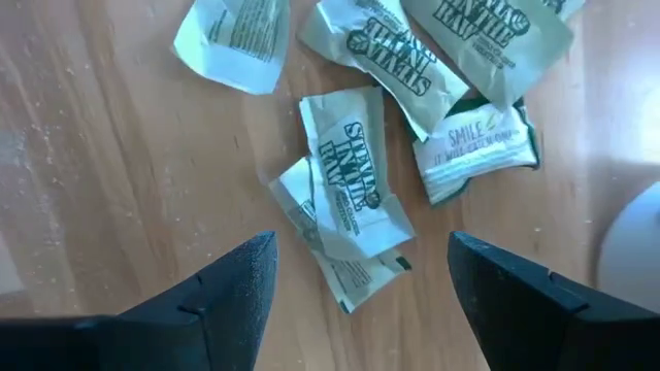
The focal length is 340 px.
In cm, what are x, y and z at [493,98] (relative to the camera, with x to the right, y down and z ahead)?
(5.9, -3.3, 12.4)

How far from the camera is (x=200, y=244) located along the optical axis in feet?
0.403

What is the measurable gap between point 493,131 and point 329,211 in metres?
0.069

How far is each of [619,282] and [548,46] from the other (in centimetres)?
10.1

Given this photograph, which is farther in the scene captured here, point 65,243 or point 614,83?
point 614,83

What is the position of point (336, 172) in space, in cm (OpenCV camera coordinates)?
(0.1, -0.5, 11.9)

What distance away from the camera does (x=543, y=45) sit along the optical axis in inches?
4.71

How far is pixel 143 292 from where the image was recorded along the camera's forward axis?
0.402ft

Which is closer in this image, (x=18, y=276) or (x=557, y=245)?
(x=18, y=276)

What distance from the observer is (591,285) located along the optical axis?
151 millimetres

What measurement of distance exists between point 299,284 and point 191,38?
9.5 centimetres

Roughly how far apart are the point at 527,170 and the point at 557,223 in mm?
29

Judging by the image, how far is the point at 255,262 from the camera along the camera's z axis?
83 millimetres

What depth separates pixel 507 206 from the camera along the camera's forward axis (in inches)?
5.45

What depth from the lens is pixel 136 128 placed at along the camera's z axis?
11.3 cm

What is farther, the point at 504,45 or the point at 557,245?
the point at 557,245

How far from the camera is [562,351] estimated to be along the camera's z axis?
0.061 metres

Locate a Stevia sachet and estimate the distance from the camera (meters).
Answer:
(345, 175), 0.119 meters
